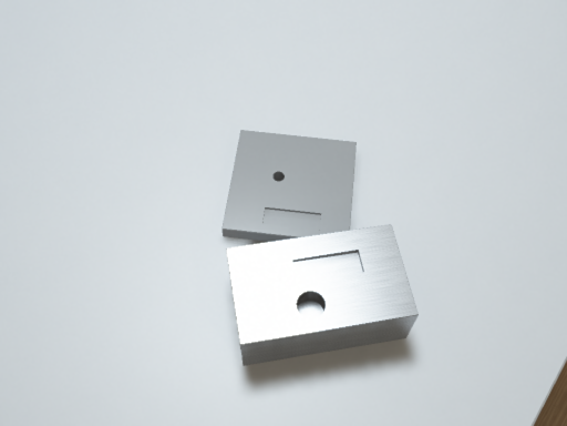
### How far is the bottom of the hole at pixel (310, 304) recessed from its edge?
approx. 21 mm

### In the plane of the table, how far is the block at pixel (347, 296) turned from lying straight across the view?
approx. 10 degrees

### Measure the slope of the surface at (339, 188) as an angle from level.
approx. 0 degrees

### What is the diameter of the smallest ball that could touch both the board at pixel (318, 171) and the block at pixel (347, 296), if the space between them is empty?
approx. 8 mm

